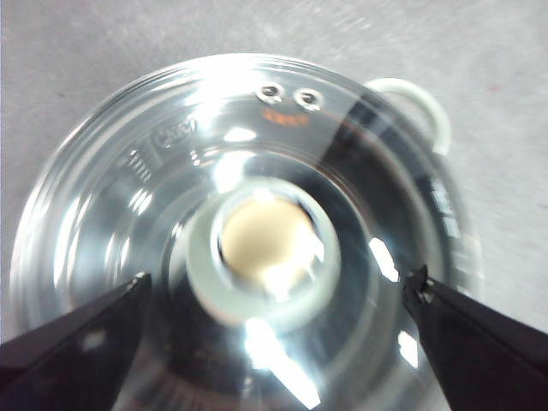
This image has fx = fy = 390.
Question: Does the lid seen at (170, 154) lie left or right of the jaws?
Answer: left

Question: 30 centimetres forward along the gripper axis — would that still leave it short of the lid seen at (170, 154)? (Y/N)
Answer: N

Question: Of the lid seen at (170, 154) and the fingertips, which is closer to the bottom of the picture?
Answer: the fingertips

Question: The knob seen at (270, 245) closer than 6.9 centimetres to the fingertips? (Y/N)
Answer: Y

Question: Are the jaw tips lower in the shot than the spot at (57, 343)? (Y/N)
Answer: N

